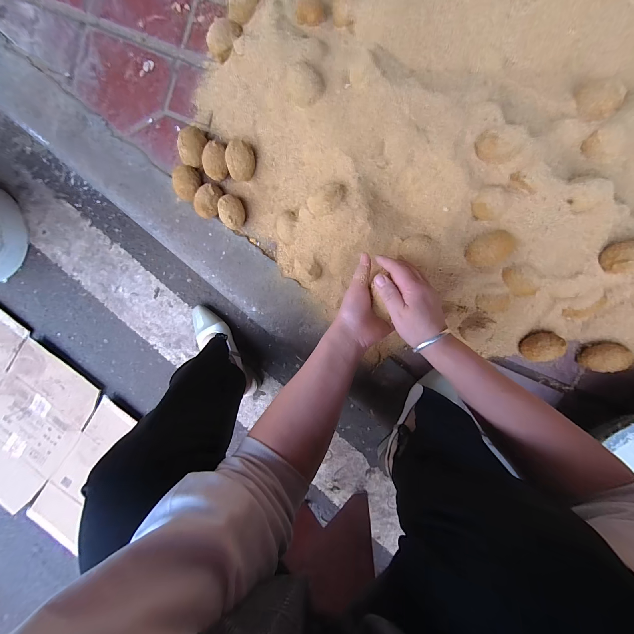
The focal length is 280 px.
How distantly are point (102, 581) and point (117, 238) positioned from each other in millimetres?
764

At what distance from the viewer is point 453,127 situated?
1.350 ft

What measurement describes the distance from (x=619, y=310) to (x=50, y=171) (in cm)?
128.8

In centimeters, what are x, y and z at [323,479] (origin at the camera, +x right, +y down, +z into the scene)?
(1.7, 41.5, 71.6)

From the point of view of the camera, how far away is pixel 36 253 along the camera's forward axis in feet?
2.452

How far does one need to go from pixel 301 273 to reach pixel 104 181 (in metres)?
0.480

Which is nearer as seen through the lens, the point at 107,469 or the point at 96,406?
the point at 107,469

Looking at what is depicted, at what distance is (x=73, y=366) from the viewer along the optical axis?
74.3 cm

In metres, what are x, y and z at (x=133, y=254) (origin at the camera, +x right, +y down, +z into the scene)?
(-0.468, -0.160, 0.715)

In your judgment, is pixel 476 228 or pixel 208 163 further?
pixel 208 163

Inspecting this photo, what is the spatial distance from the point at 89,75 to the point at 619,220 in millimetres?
993

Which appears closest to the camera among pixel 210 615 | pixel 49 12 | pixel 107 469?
pixel 210 615

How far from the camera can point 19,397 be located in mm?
761

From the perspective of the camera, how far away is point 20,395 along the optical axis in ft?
2.483

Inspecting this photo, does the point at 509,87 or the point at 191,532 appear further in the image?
the point at 509,87

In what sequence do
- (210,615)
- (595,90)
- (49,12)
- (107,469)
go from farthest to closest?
(49,12)
(595,90)
(107,469)
(210,615)

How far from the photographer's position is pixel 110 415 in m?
0.744

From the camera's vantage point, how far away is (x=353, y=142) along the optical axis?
43.9cm

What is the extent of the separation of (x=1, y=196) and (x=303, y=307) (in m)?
0.843

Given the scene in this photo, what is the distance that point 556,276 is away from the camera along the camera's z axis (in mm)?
448

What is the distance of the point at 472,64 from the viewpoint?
0.453m

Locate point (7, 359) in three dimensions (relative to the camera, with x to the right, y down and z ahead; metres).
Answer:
(-0.831, 0.115, 0.751)

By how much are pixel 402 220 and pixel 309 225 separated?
6.18 inches
